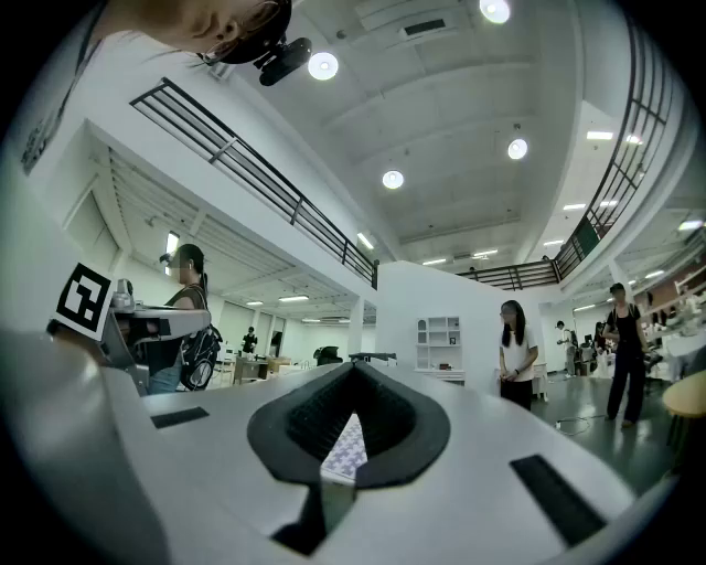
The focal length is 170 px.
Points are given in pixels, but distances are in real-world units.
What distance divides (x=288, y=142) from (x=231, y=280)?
4.106m

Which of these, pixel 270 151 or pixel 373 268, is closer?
pixel 270 151

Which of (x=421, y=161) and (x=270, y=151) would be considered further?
(x=421, y=161)

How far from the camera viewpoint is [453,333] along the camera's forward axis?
3.314m

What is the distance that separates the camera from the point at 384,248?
6.397 meters

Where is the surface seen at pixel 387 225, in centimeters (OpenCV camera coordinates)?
(126.8, -219.4, 643.2)

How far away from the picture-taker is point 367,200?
523.1cm

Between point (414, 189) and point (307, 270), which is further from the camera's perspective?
point (414, 189)

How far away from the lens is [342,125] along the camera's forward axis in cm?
332.2

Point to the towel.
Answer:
(344, 450)

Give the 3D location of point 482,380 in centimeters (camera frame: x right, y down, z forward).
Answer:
(264.0, 208.5, 267.0)

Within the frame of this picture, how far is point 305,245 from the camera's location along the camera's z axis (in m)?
2.701

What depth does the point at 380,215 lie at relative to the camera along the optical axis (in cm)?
591.8

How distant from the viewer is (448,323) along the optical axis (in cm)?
343.9

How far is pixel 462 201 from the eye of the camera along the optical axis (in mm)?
4958

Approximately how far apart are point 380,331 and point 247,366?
377.3 centimetres

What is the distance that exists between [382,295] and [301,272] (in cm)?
244.6

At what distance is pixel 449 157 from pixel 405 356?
18.061 feet
